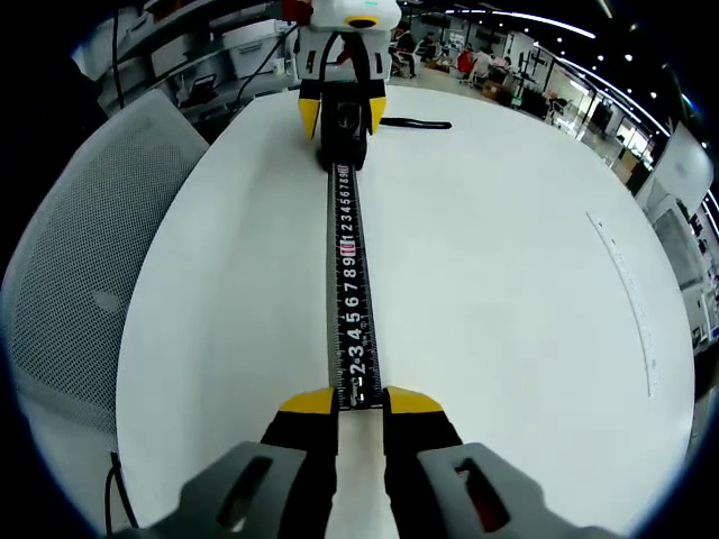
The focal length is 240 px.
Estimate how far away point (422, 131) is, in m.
0.30
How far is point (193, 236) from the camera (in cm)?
18.6
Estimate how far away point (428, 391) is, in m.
0.13
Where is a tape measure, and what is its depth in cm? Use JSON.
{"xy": [357, 382], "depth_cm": 11.4}
